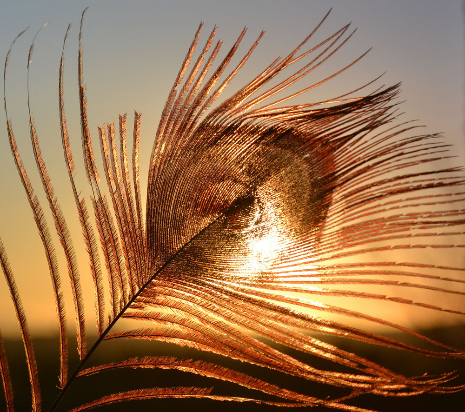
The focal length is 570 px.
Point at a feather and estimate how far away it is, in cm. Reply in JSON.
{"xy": [81, 208], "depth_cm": 15.6}
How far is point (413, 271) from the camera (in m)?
0.15
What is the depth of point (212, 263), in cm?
15.7
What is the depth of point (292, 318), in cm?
14.8
